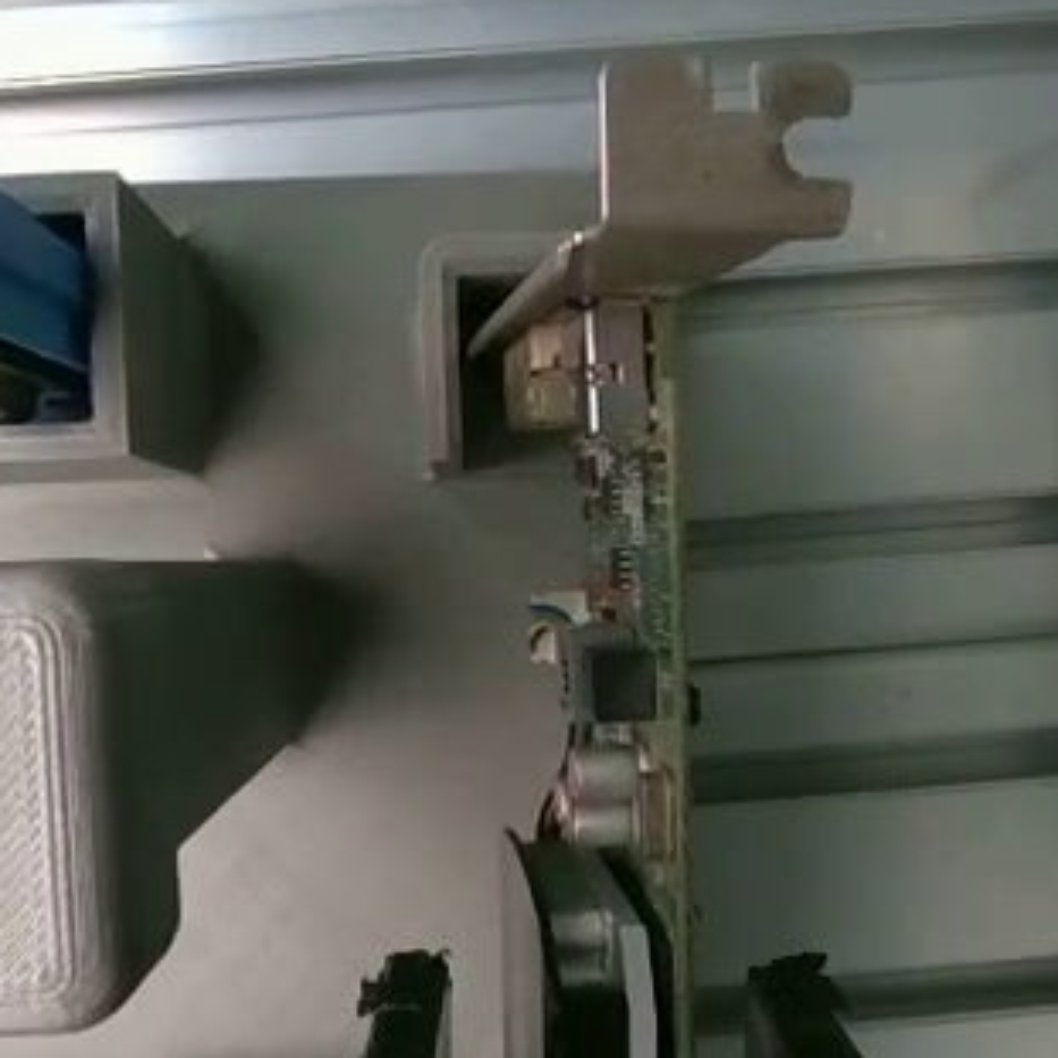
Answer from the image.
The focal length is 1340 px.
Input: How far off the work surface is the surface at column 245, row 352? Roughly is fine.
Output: 0 cm
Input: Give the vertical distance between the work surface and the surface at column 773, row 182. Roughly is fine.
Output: 12 cm
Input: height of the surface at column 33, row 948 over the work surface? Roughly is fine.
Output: 14 cm
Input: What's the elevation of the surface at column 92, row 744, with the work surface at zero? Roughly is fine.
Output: 14 cm
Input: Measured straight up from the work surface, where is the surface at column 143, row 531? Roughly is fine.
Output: 0 cm
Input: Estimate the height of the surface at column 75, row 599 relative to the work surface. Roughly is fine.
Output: 14 cm
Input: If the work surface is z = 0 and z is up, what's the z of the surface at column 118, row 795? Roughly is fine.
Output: 14 cm
